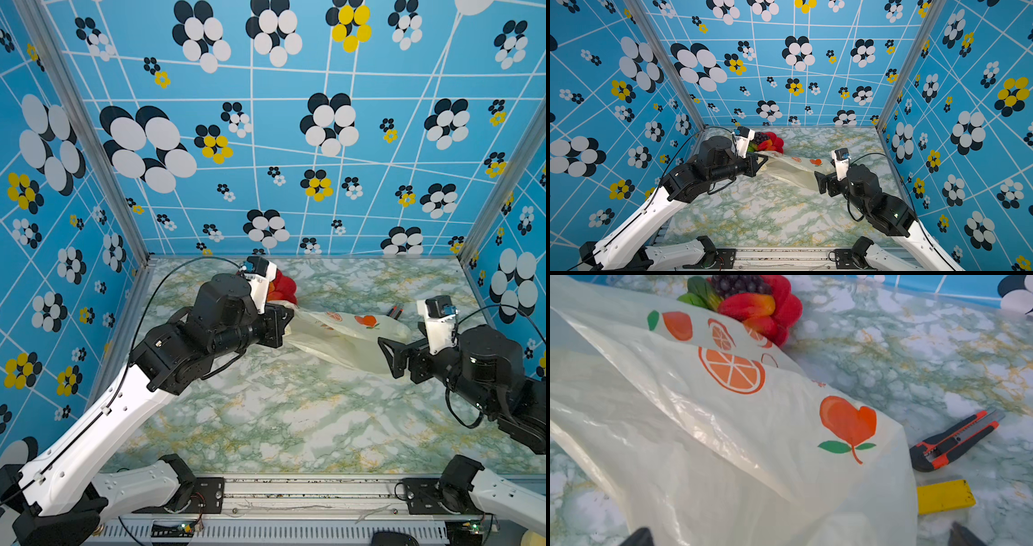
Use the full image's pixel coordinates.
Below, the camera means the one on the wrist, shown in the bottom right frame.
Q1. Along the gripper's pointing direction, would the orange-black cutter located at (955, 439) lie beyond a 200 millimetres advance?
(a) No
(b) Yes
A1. b

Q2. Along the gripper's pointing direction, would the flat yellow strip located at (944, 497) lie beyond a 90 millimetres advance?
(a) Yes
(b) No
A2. a

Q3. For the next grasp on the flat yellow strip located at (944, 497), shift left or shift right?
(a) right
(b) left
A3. a

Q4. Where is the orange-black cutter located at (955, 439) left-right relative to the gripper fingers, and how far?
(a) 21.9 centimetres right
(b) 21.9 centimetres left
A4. a

